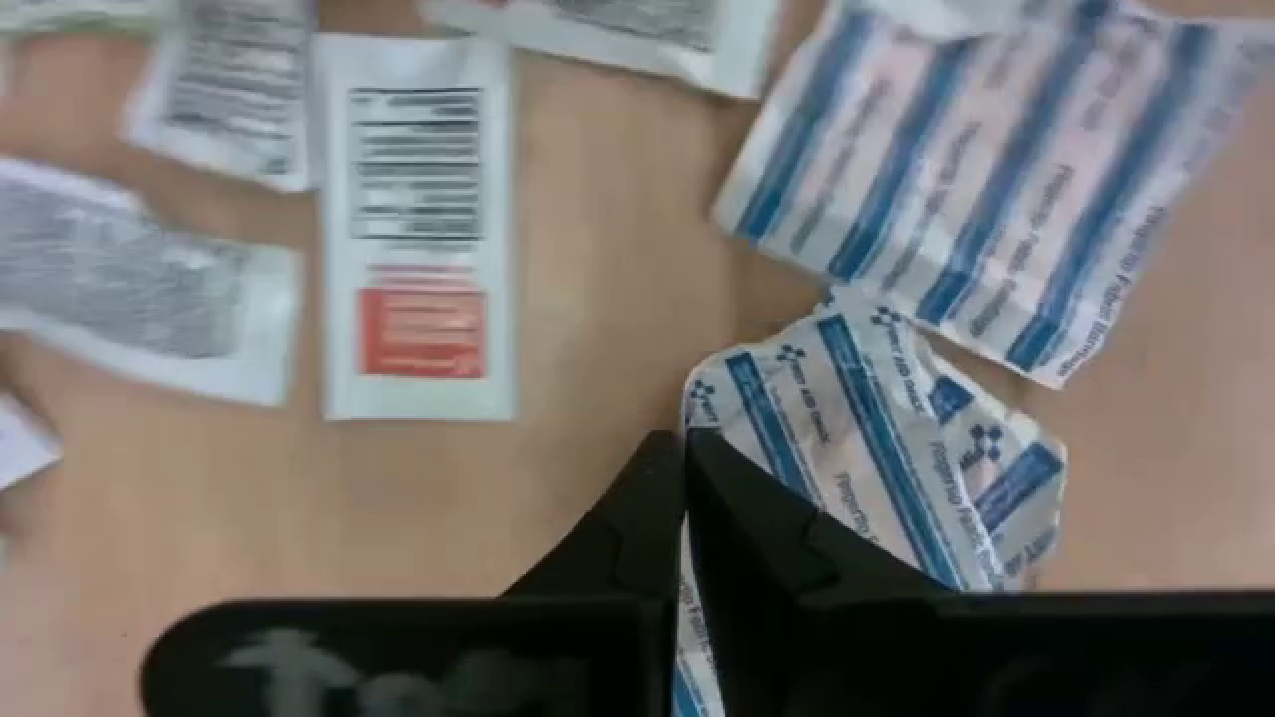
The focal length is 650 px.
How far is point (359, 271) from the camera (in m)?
0.109
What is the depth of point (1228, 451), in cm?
10.6
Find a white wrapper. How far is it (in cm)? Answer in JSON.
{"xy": [220, 112], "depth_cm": 10.4}
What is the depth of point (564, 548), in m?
0.066
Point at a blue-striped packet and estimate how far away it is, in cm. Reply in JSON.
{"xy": [963, 172], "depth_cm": 9.9}
